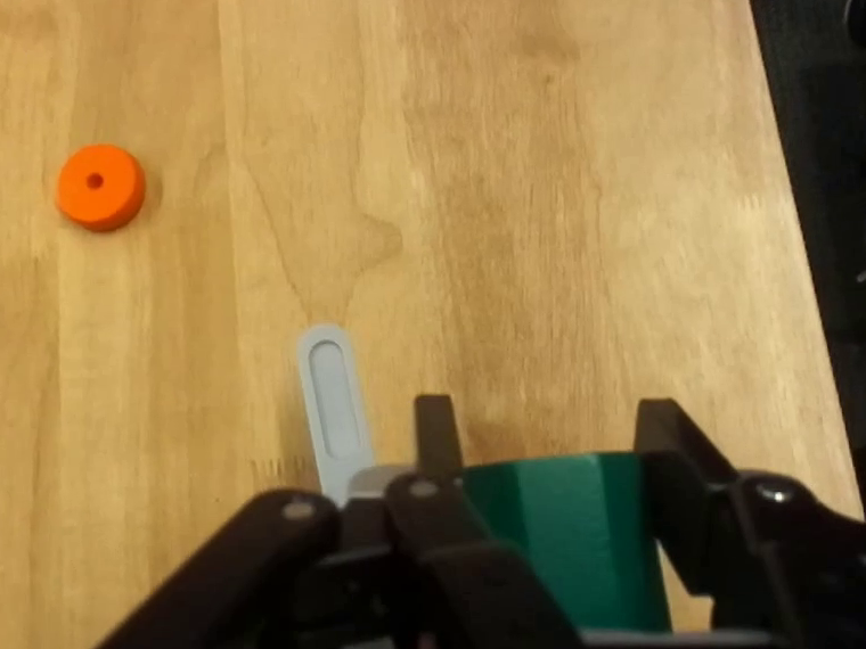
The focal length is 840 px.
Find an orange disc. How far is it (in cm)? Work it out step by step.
Pixel: (101, 186)
Opposite edges: (58, 173), (144, 202)
Size in the image = √((144 − 58)² + (202 − 173)²) = 91 px
Actual size ≈ 3.9 cm
Depth = focal length × actual size ÷ size in the image = 840 × 3.9 ÷ 91 = 36.0 cm
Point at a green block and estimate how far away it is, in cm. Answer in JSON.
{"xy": [572, 532], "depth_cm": 15.0}
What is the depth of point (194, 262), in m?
0.349
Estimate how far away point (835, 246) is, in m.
1.065
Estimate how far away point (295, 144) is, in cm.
35.5
